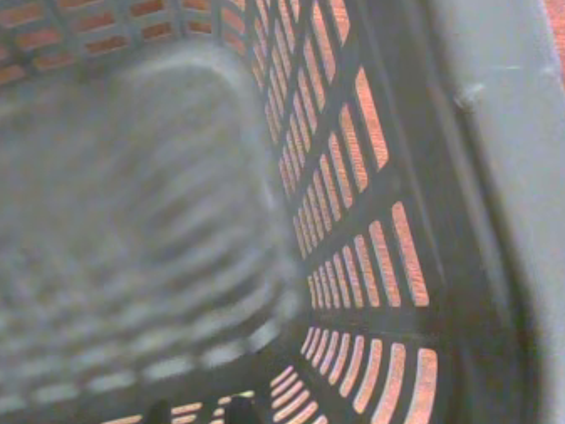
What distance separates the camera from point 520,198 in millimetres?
93

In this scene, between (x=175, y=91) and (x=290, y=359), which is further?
(x=175, y=91)

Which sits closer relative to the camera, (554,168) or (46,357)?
(554,168)

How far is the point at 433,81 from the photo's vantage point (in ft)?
0.337

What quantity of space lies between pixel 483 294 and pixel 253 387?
0.823 feet

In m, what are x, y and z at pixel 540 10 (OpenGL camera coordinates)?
(0.044, 0.034, -0.100)

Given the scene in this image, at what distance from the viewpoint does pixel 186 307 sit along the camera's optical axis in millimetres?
337

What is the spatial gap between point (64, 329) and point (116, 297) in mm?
40

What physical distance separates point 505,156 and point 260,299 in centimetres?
25.7

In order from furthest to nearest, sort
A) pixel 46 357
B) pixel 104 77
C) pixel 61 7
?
pixel 104 77, pixel 46 357, pixel 61 7

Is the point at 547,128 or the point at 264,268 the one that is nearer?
the point at 547,128

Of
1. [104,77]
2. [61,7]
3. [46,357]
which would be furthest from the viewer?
[104,77]

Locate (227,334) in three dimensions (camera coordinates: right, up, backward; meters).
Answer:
(-0.035, -0.076, -0.335)

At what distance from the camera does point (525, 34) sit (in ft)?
0.323

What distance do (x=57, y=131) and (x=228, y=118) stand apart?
0.388 ft

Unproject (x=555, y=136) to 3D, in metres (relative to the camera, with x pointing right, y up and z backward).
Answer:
(0.044, 0.012, -0.095)

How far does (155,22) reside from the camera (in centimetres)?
34.1

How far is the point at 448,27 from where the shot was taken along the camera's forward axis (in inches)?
3.94

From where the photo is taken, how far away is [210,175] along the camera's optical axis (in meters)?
0.351

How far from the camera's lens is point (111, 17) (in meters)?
0.325

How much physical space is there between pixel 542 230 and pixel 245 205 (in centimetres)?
26.4

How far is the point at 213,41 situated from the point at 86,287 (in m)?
0.183

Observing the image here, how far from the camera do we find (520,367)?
0.302ft
